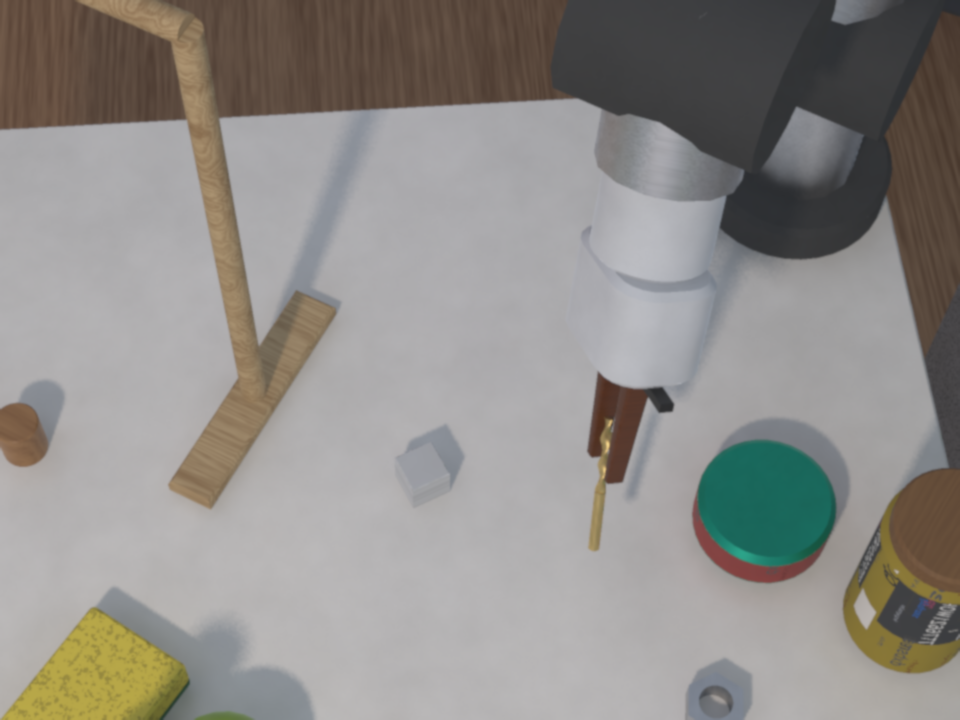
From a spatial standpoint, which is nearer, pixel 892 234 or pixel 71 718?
pixel 71 718

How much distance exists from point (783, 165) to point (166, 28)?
0.485 meters

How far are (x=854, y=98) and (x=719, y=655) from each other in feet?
1.126

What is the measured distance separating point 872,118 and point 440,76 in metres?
1.090

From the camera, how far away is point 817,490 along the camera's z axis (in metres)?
1.119

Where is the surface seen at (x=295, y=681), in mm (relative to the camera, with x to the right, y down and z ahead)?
(-110, 191, 1090)

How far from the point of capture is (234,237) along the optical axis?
1.007 m

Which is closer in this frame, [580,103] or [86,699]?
[86,699]

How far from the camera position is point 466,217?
1.255 metres

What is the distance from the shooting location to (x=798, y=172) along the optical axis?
119.9cm

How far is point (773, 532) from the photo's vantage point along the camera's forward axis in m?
1.105

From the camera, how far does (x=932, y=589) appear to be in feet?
3.269

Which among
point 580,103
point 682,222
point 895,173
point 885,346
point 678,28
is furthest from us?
point 895,173

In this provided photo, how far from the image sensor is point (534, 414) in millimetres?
1181

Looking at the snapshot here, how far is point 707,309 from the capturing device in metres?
0.950

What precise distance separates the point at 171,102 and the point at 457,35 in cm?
34.4

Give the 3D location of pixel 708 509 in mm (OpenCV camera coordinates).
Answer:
(138, 90, 1112)

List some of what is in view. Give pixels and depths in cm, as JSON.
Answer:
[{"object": "nut", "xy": [717, 689], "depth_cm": 108.1}]
